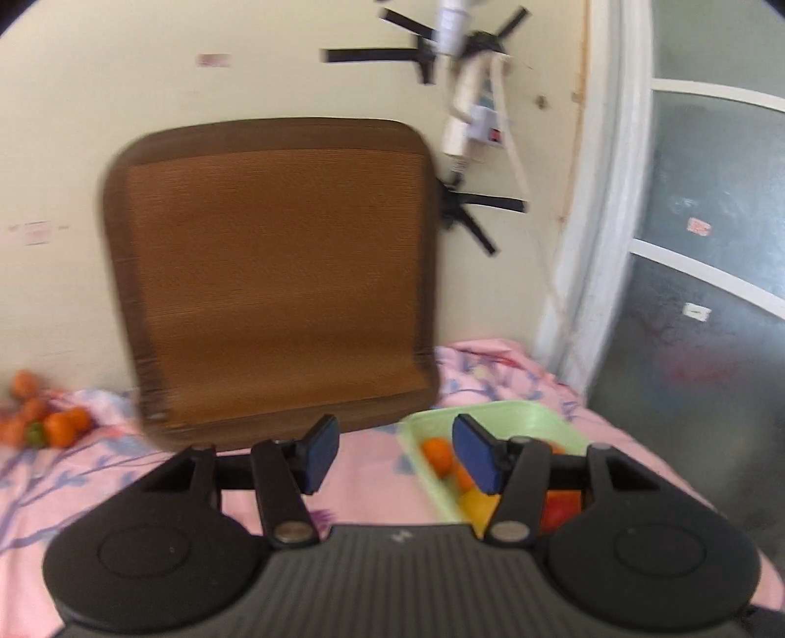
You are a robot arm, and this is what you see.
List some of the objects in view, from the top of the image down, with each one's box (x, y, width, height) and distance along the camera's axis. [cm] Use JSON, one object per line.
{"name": "brown chair", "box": [104, 118, 335, 331], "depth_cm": 36.3}
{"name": "light green bin", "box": [397, 400, 193, 123], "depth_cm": 36.6}
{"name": "orange fruit", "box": [421, 437, 33, 41], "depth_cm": 30.2}
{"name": "yellow fruit", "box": [458, 487, 42, 50], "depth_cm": 22.7}

